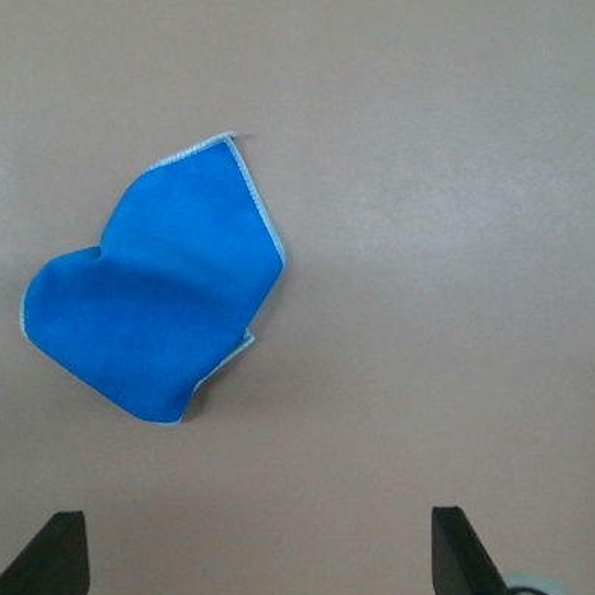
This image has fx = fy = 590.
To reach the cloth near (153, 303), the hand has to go left.
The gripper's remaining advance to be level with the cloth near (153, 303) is 31 cm.
